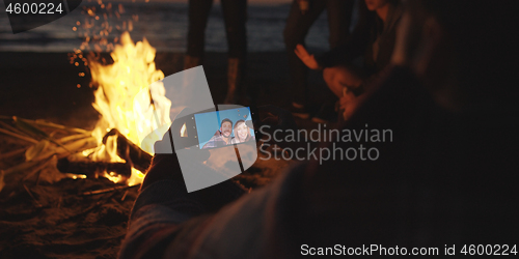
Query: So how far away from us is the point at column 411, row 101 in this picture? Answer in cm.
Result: 82.2 cm
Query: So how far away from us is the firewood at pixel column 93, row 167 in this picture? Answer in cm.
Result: 238.6 cm
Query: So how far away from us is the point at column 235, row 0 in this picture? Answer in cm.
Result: 334.7 cm
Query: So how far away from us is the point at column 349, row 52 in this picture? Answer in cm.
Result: 312.3 cm
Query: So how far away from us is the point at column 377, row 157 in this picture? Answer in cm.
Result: 83.0 cm
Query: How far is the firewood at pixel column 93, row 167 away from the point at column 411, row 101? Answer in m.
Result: 2.015 m
